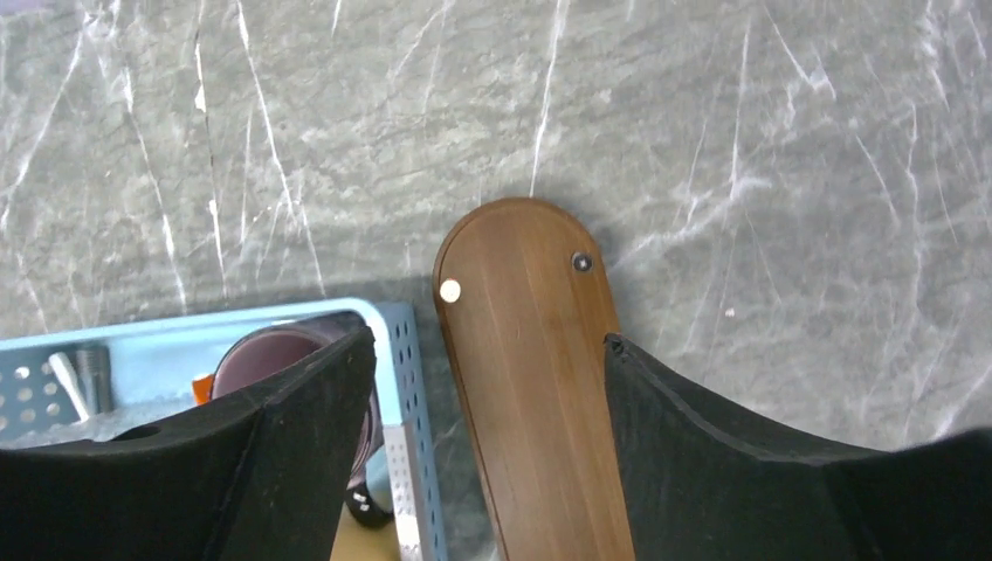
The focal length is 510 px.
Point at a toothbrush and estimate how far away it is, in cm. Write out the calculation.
Position in the image: (60, 362)
Endpoints: (55, 354), (89, 417)
Apparent span = √((89 - 55)² + (417 - 354)²) = 72 px
Actual span ≈ 5.1 cm
Distance from the camera = focal length × actual span / apparent span = 510 × 5.1 / 72 = 36.1 cm
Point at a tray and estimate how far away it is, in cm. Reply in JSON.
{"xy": [170, 350], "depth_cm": 36.3}
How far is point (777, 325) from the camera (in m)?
0.296
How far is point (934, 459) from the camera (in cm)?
3.8
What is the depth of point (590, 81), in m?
0.309
